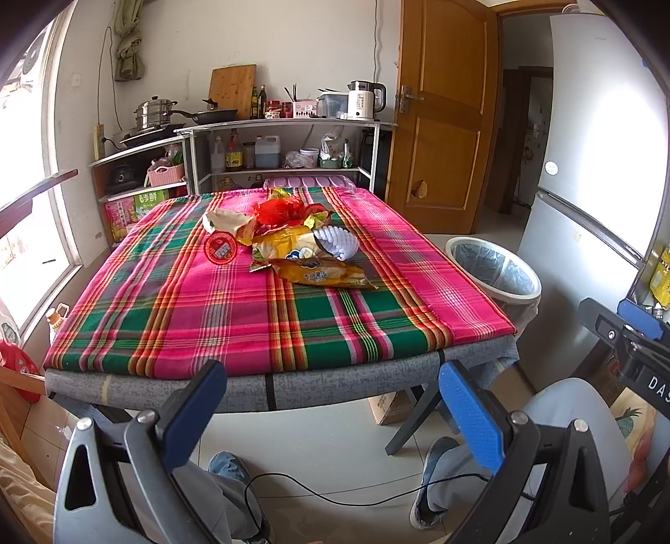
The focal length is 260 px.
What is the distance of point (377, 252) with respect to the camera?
0.380 meters

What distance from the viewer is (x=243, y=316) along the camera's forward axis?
25.5cm

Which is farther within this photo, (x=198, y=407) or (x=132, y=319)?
(x=132, y=319)

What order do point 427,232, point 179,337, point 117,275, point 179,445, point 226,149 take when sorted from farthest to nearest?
point 427,232
point 226,149
point 117,275
point 179,337
point 179,445

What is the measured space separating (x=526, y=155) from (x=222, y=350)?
12.134ft

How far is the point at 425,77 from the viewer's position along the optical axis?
3.481 ft

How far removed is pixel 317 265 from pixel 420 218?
1.559m

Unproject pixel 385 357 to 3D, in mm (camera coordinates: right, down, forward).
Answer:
(49, 62, 220)

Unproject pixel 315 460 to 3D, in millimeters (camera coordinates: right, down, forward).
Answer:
(-41, 445, 556)

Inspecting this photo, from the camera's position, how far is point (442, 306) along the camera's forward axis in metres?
0.286

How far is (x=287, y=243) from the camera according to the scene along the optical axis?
26.1 cm

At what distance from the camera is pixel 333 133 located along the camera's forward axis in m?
1.360

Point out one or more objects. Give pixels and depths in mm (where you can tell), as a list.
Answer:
- yellow snack bag (323, 272): 284 mm
- plaid tablecloth (235, 318): 251 mm
- cardboard box (387, 408): 600 mm
- red round lid (220, 248): 320 mm
- cable (340, 504)

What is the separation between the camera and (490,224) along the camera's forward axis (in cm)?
210.6

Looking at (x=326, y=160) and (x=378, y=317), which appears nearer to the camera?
(x=378, y=317)

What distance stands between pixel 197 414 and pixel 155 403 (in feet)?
0.488

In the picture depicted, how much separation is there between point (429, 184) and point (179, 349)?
66.30 inches

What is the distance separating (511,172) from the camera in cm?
230.4
